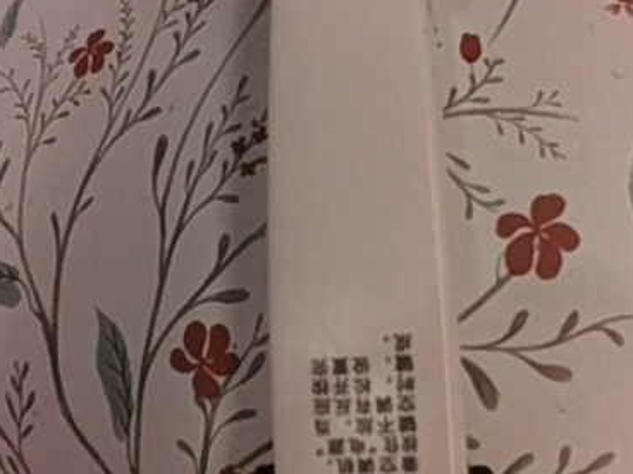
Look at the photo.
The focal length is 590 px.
Distance of the remote at (351,169) from the lens? Answer: 93 mm.
Tell me: pixel (614,220) or pixel (277,354), which is nearer the camera? Answer: Pixel (277,354).
Estimate the distance from the camera to pixel (527,38). Answer: 128 mm.
What's the range from the camera to pixel (597,30)? Answer: 126 mm.
Determine whether pixel (291,42) is located at a distance greater than 200 mm from the camera. Answer yes or no. Answer: No.
Need depth of pixel (594,54) from the camera. Answer: 125 mm.
How far into the scene is pixel (43,296), counting from the camera? Answer: 130 mm.
